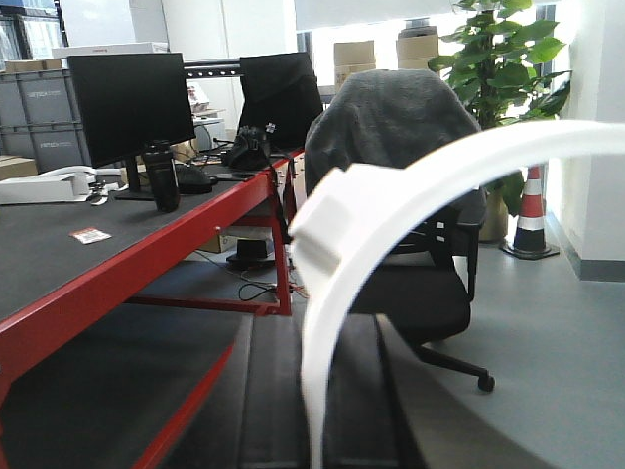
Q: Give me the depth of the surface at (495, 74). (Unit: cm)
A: 258.0 cm.
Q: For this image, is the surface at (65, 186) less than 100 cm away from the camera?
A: No.
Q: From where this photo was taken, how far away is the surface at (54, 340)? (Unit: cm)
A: 97.3 cm.
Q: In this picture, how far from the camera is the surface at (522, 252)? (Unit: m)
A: 2.681 m.
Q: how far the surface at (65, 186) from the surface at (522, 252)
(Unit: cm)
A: 223.1 cm.
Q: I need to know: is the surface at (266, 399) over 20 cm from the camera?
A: No.
